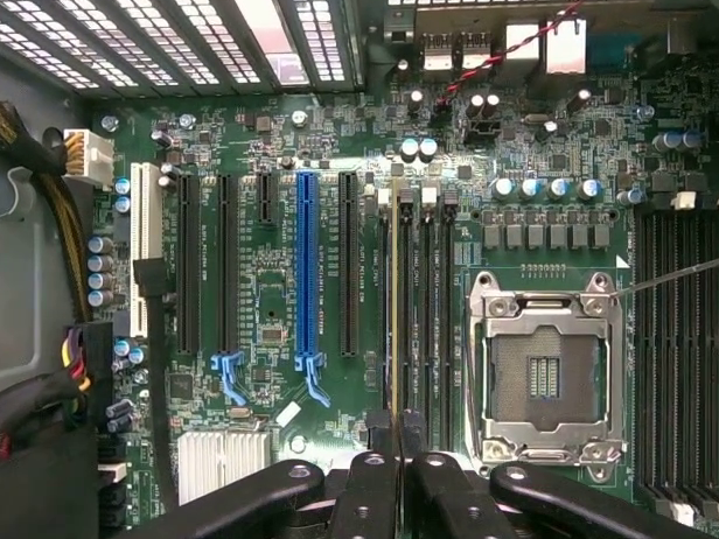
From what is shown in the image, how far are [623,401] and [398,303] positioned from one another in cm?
12.0

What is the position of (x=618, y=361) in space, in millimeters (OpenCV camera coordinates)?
(126, 45, 220)

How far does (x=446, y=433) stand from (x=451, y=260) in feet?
0.279

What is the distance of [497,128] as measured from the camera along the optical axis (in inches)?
8.70

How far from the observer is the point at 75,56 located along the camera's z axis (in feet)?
0.645

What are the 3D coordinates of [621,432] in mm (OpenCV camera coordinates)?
(127, 79, 219)

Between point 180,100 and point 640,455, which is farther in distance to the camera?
point 180,100

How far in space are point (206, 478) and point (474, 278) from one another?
6.50 inches

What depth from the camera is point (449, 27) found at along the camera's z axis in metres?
0.209

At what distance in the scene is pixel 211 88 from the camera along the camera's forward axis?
0.751ft

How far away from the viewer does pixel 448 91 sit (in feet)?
0.670

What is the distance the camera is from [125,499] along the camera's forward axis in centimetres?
23.6

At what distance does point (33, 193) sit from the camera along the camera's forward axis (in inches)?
7.92

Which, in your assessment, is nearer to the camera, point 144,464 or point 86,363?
point 86,363

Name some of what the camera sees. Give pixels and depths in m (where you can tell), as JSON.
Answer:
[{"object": "processor socket", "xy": [545, 371], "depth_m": 0.221}, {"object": "ram", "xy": [396, 296]}]

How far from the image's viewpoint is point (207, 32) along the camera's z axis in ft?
0.585

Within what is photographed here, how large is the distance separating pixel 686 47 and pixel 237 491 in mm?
247

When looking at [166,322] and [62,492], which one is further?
[166,322]
